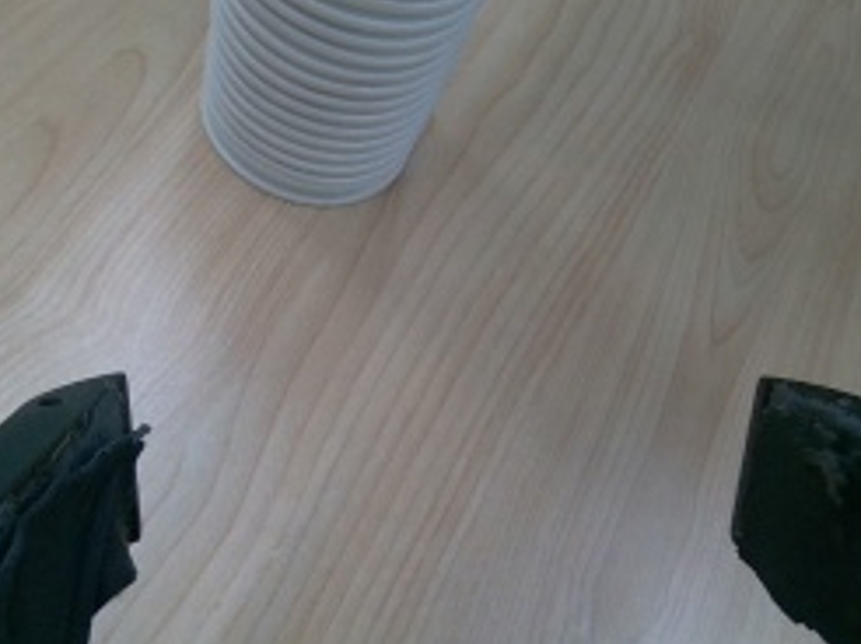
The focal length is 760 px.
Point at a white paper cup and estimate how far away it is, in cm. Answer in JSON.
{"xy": [330, 57], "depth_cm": 19.4}
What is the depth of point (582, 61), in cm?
30.9
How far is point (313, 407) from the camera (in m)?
0.22
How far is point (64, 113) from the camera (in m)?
0.24
